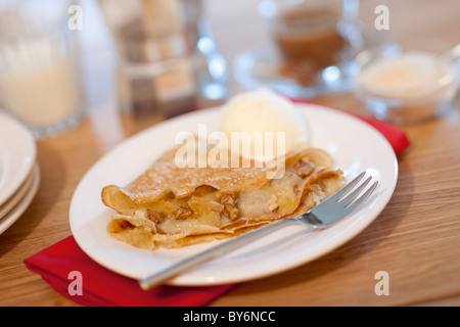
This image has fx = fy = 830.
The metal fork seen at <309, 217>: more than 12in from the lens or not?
Yes.
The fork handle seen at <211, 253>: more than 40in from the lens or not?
No.
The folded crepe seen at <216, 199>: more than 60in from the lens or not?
No.
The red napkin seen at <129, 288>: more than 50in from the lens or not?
No.
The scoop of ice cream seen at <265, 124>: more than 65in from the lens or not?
No.
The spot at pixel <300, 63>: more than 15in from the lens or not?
Yes.
